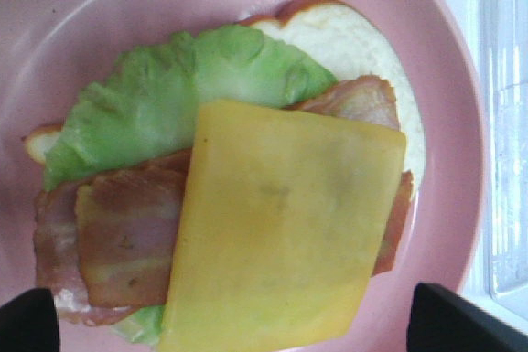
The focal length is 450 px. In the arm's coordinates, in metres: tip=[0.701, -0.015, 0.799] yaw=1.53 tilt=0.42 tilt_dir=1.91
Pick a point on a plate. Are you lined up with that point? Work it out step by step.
Plate: at (18, 59)
Where the gripper would land: (199, 280)
Offset right in the picture ~ -0.049 m
Offset up in the picture ~ 0.067 m
Picture right, in the arm's axes = (cos(yaw), sin(yaw)) = (cos(1.53), sin(1.53)) = (0.041, 0.999)
Picture up, in the arm's axes = (-sin(yaw), cos(yaw)) = (-0.999, 0.041)
Move = offset right * picture right + offset up * picture up = -0.049 * (0.041, 0.999) + 0.067 * (-0.999, 0.041) = (-0.069, -0.046) m
Goal = tip + move = (0.701, -0.015) + (-0.069, -0.046) = (0.632, -0.061) m
Length of the move = sqrt((-0.069)**2 + (-0.046)**2) = 0.083 m
Lined up (within 0.02 m)? 0.083 >= 0.02, so no
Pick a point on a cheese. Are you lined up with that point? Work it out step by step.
Cheese: at (291, 189)
Where the gripper would land: (199, 280)
Offset right in the picture ~ 0.032 m
Offset up in the picture ~ 0.028 m
Picture right, in the arm's axes = (cos(yaw), sin(yaw)) = (cos(1.53), sin(1.53)) = (0.041, 0.999)
Picture up, in the arm's axes = (-sin(yaw), cos(yaw)) = (-0.999, 0.041)
Move = offset right * picture right + offset up * picture up = 0.032 * (0.041, 0.999) + 0.028 * (-0.999, 0.041) = (-0.027, 0.033) m
Goal = tip + move = (0.701, -0.015) + (-0.027, 0.033) = (0.674, 0.018) m
Length of the move = sqrt((-0.027)**2 + 0.033**2) = 0.043 m
Lined up (within 0.02 m)? 0.043 >= 0.02, so no
